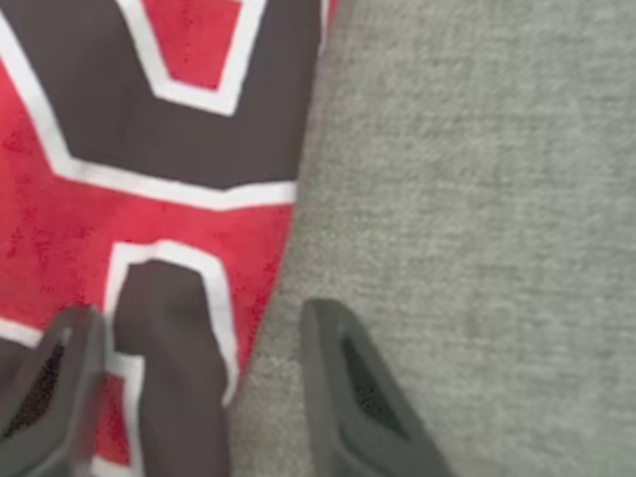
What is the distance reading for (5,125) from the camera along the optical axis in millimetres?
94

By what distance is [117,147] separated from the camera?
10.0 cm

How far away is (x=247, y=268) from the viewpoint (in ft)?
0.33

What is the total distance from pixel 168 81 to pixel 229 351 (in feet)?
0.12

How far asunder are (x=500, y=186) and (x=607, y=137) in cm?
1.5

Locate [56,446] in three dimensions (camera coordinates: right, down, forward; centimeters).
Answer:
(-2.6, 2.1, 7.8)

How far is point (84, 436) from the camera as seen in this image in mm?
84

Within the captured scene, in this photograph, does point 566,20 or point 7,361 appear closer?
point 7,361

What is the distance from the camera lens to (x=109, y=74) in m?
0.10

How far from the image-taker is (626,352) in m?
0.10

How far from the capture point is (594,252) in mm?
106

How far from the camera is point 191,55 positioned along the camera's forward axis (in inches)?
4.16

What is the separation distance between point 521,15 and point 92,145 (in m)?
0.07

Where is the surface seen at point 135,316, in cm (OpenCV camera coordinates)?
(-2.2, 1.0, 9.9)

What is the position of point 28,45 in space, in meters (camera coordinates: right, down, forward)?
(-0.036, -0.024, 0.097)

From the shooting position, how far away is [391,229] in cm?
11.0

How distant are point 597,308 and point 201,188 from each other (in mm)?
50

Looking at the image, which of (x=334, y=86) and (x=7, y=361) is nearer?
(x=7, y=361)

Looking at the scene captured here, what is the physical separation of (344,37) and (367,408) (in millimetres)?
60

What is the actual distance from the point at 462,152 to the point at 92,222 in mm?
50
